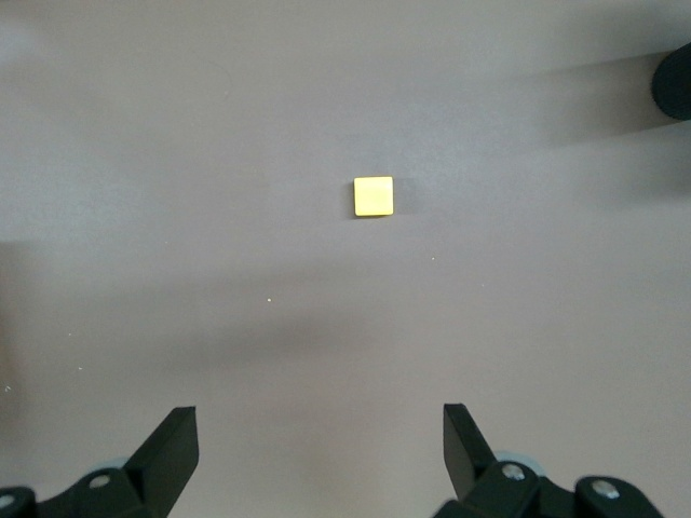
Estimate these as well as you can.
* **the spot at pixel <137, 218> observed depth:** 60.5 centimeters
* **camera-to-spot at pixel <229, 457> distance:** 65.0 centimeters
* **camera-to-spot at pixel <81, 353> distance:** 63.5 centimeters
* **the spot at pixel <664, 213> z distance from camera:** 58.1 centimeters
